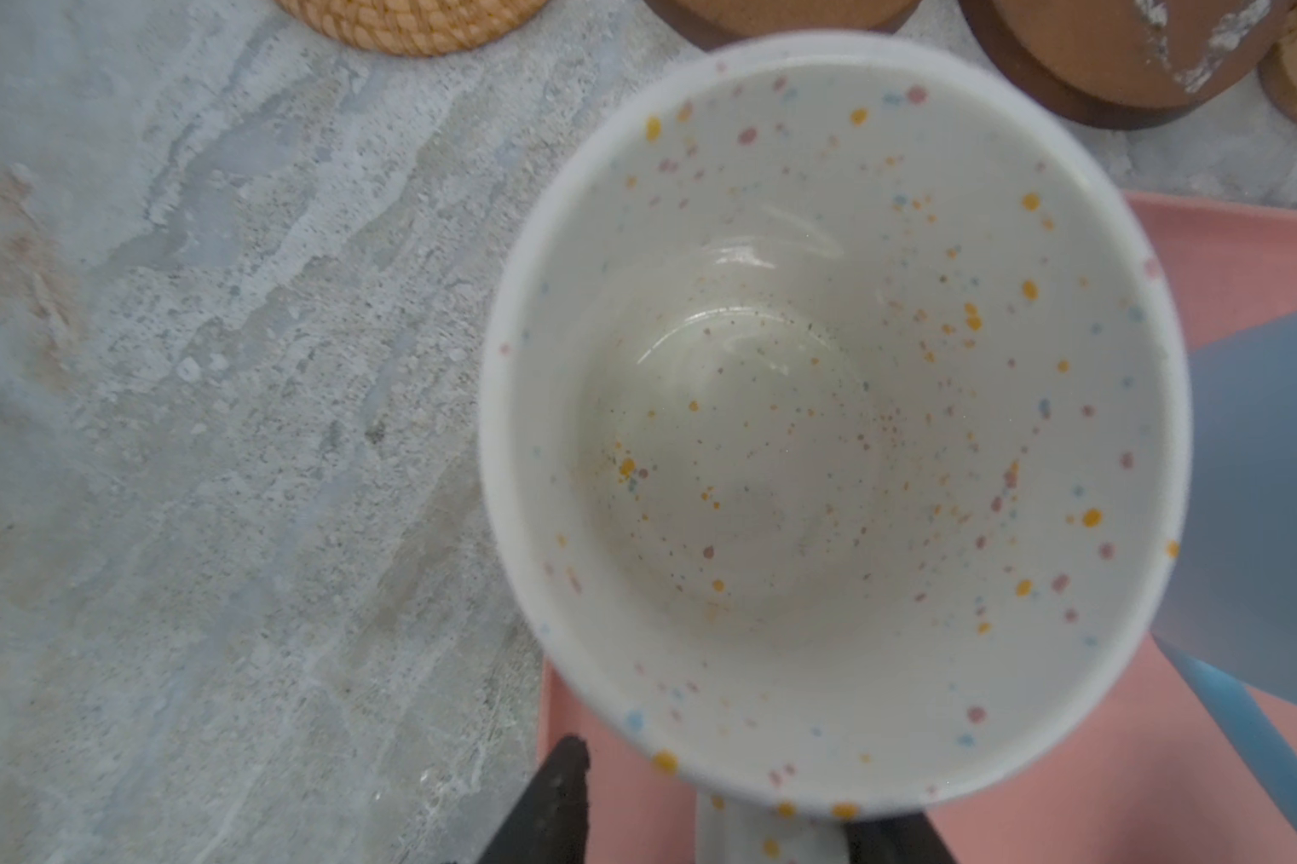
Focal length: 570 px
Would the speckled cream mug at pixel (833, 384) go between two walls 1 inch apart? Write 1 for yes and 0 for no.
0
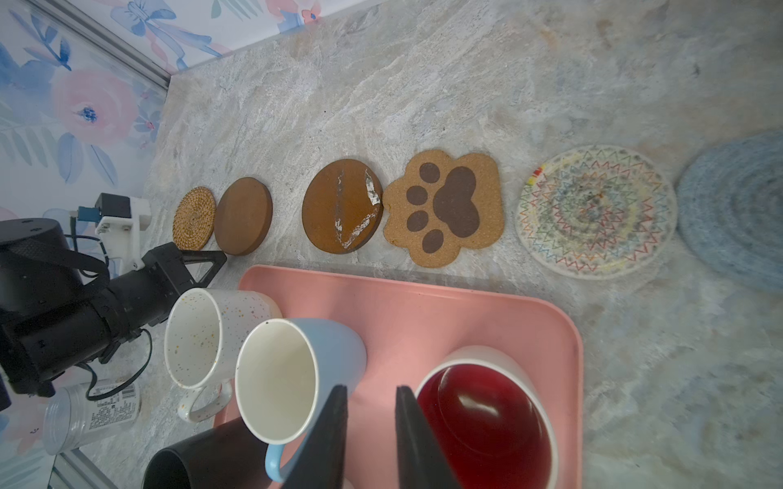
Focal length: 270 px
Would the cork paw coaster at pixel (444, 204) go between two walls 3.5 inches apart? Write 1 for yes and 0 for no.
0
